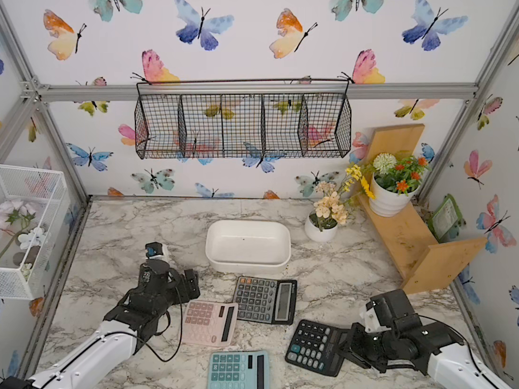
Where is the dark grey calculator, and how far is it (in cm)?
(271, 300), 96.3 cm
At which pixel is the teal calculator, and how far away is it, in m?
(234, 377), 0.834 m
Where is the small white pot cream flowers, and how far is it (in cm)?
(327, 215), 97.8 cm
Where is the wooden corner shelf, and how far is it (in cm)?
(425, 262), 86.4 cm
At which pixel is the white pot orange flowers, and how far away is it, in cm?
(395, 179), 99.9 cm
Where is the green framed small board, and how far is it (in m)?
(446, 218), 1.133 m
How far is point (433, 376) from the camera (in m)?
0.57
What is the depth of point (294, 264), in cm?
106.2
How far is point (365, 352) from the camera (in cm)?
72.2
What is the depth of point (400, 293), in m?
0.66
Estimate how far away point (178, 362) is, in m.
0.88
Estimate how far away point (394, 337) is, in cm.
67.1
